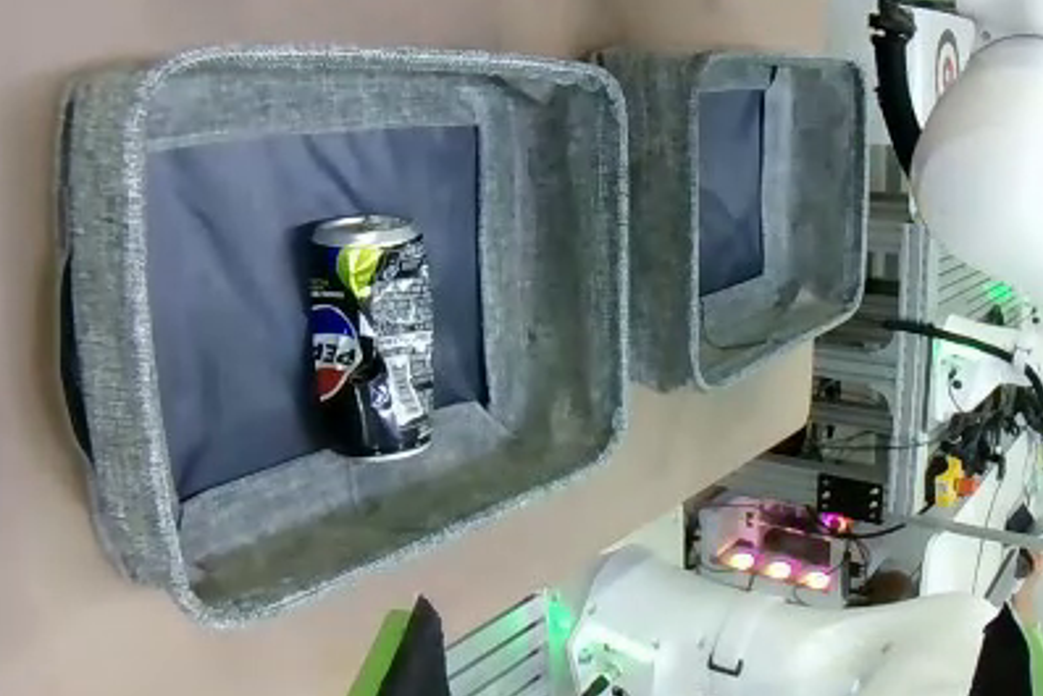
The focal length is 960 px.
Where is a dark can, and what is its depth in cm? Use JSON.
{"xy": [371, 287], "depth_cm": 42.5}
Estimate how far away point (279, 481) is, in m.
0.440
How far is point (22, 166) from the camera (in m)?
0.308
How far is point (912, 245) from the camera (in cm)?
172.2
